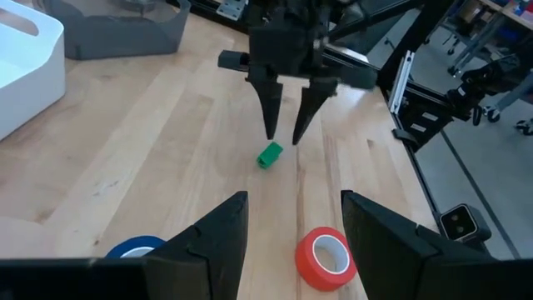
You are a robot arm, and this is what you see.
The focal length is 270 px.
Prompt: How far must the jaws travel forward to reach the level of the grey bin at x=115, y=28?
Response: 309 mm

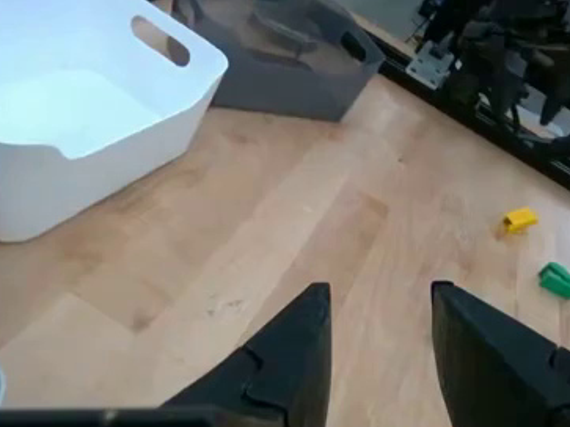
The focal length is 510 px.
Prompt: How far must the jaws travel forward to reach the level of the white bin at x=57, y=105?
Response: 284 mm

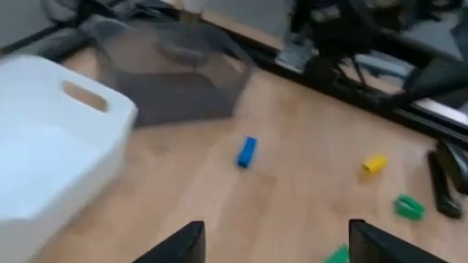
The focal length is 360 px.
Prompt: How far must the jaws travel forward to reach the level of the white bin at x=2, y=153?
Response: 253 mm

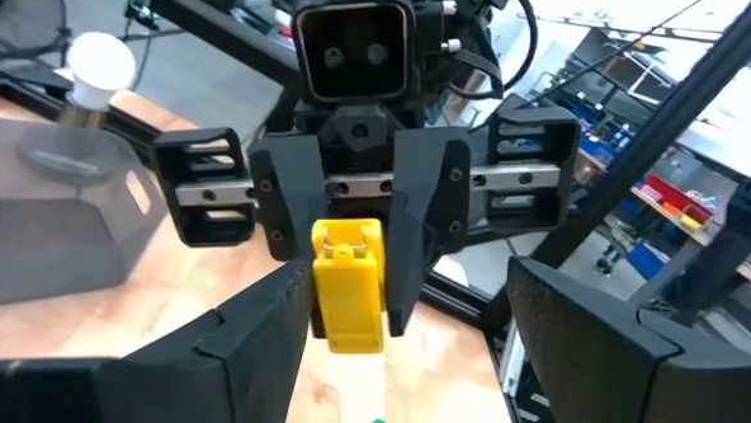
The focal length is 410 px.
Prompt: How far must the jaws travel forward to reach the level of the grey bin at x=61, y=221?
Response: 257 mm

